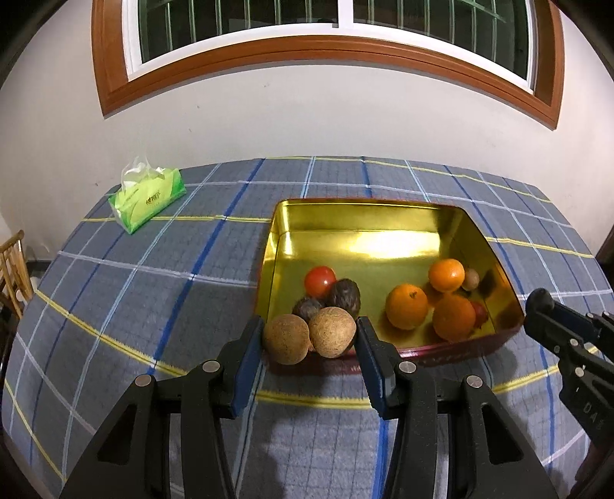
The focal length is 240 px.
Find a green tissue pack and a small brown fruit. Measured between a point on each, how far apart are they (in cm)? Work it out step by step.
Green tissue pack: at (148, 189), depth ≈ 31.3 cm
Small brown fruit: at (286, 344), depth ≈ 10.1 cm
Offset across the image ≈ 29.8 cm
Depth offset = 31.3 - 10.1 = 21.2 cm
Total distance = √(offset across the image² + depth offset²) = √(29.8² + 21.2²) = 36.6 cm
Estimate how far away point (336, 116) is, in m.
0.512
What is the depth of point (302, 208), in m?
0.267
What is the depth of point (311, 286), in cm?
21.1
